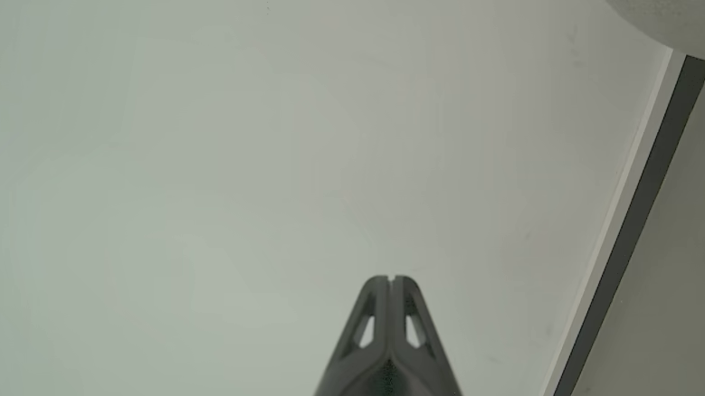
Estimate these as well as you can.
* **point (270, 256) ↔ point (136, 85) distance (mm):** 303
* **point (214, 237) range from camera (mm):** 724
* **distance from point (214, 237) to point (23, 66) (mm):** 328
